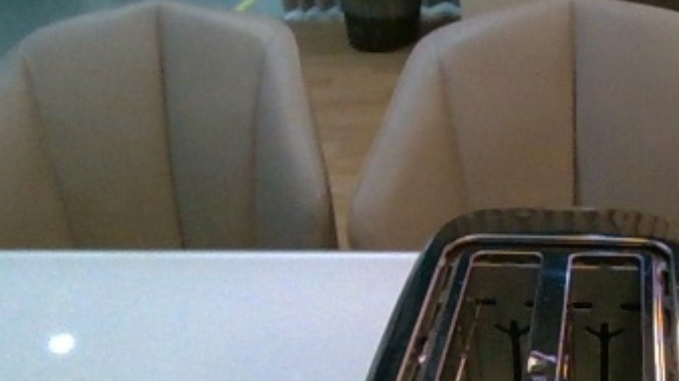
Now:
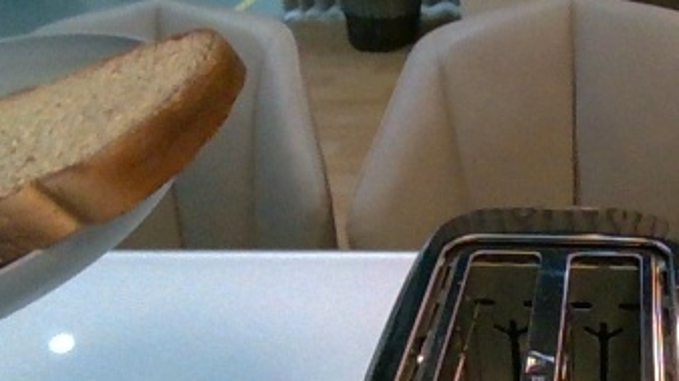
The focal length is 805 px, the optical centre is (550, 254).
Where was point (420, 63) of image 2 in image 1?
[420, 64]
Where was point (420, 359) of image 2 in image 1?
[421, 359]
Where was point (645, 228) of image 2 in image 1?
[645, 229]
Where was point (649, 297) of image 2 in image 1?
[650, 297]
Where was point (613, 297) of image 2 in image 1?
[614, 297]
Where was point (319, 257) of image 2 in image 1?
[319, 257]
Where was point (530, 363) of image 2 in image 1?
[532, 363]
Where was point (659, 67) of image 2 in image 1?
[660, 68]
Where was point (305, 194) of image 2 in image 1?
[305, 195]
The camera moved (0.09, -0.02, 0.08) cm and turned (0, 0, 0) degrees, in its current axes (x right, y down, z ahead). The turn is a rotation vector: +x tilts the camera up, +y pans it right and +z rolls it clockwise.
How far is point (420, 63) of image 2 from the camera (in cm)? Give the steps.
Same point in image 1: (420, 64)
Lens distortion: small
With the camera's turn undone = (420, 64) rotated by (0, 0, 0) degrees = (420, 64)
Parallax in y = 64 − 63 = 1 px, too small to triangulate
Estimated depth ≈ 88.0 cm
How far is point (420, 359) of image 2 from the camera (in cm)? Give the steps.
Same point in image 1: (421, 359)
Lens distortion: small
With the camera's turn undone = (421, 359) rotated by (0, 0, 0) degrees = (421, 359)
Parallax in x = 421 − 420 = 1 px, too small to triangulate
Estimated depth ≈ 36.9 cm
